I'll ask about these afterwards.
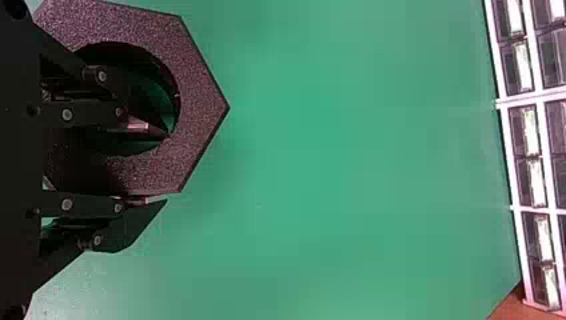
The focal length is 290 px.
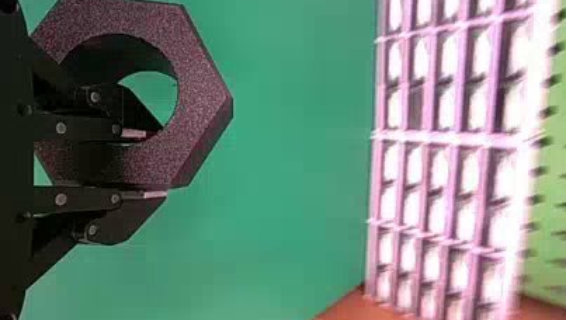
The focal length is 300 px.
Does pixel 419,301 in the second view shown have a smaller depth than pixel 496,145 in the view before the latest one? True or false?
false
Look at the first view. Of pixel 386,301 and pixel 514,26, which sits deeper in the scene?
pixel 514,26
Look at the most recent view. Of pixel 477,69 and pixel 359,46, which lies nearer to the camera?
pixel 477,69
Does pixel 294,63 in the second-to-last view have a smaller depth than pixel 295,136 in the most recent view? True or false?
true
